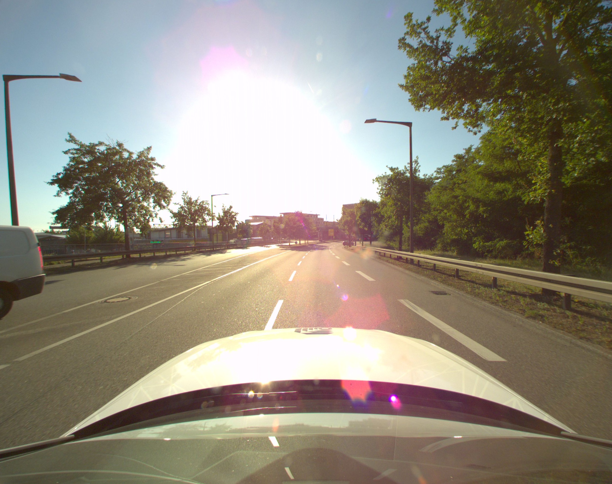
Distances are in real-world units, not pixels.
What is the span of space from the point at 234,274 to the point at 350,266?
22.1 ft

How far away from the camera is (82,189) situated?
57.5 ft

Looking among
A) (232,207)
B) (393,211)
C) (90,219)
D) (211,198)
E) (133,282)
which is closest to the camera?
(133,282)

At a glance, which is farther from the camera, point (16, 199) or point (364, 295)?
point (16, 199)

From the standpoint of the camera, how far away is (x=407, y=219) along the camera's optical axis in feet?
53.7

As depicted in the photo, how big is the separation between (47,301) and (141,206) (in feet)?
58.8

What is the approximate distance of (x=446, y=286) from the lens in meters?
7.15

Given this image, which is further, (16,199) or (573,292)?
(16,199)

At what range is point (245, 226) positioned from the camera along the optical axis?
53603 millimetres

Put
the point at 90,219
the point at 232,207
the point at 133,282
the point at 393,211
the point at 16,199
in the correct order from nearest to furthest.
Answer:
the point at 133,282
the point at 16,199
the point at 393,211
the point at 90,219
the point at 232,207

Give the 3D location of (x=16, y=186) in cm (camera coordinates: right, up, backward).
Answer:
(-1277, 232, -997)

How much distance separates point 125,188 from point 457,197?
22889mm

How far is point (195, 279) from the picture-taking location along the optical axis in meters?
9.68

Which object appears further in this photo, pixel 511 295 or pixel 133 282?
pixel 133 282

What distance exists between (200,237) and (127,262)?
145 feet

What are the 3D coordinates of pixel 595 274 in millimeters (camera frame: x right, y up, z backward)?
(10072, -1170, -8097)

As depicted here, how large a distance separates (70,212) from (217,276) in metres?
12.4

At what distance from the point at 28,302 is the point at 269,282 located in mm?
5997

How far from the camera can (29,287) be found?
519 centimetres

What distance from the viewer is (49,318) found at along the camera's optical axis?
483 cm

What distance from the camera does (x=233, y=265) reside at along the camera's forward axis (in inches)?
578

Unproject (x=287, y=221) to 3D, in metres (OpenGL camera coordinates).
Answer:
(-5.06, 4.28, -51.85)

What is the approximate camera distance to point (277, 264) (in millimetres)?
15236
